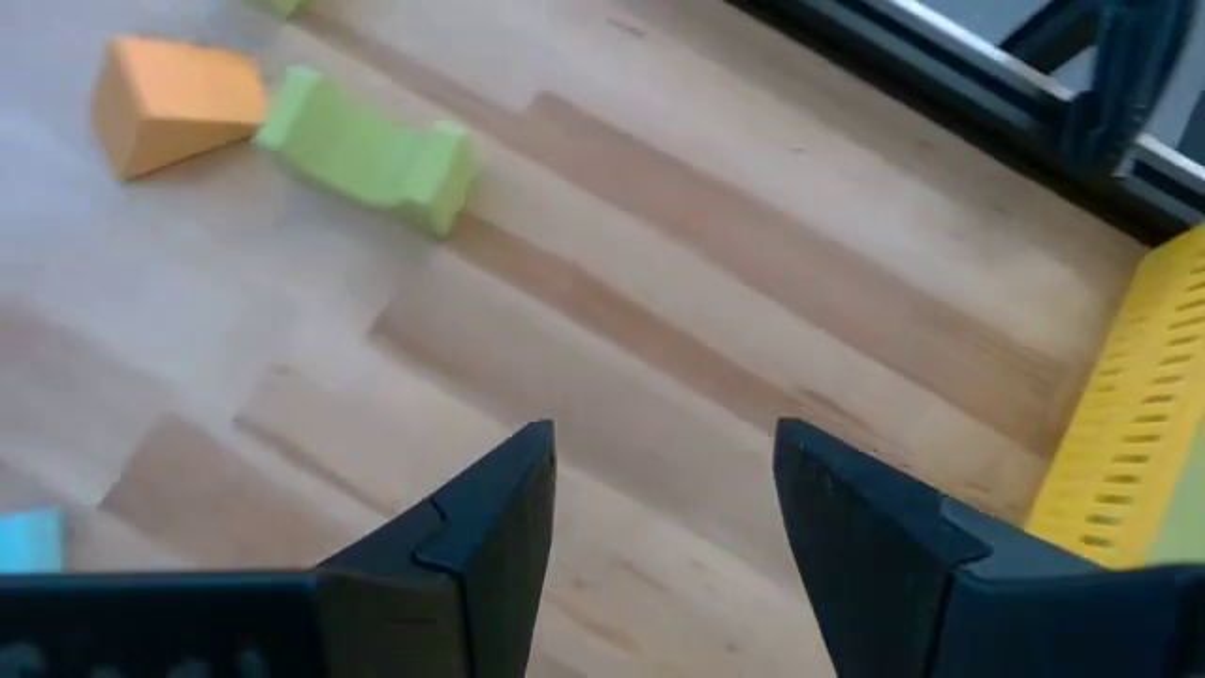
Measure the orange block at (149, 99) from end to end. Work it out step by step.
Real span: about 5.8 cm
Edges: (92, 119), (254, 64)
Apparent span = sqrt((254 - 92)^2 + (119 - 64)^2) = 171 px
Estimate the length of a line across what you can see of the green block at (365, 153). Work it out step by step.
Real span: about 3.2 cm
Edges: (348, 196), (383, 113)
Apparent span = sqrt((383 - 348)^2 + (196 - 113)^2) = 90 px
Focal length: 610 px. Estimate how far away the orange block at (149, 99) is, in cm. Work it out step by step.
Distance from the camera = focal length * real span / apparent span = 610 * 5.8 / 171 = 20.7 cm
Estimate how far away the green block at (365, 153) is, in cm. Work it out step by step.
Distance from the camera = focal length * real span / apparent span = 610 * 3.2 / 90 = 21.7 cm
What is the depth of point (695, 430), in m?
0.222
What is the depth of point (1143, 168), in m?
0.225
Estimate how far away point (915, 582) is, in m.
0.064
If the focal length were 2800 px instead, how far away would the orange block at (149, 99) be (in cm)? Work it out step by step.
Distance from the camera = focal length * real span / apparent span = 2800 * 5.8 / 171 = 95.0 cm
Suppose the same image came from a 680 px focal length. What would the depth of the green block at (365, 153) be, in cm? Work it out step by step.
Distance from the camera = focal length * real span / apparent span = 680 * 3.2 / 90 = 24.2 cm
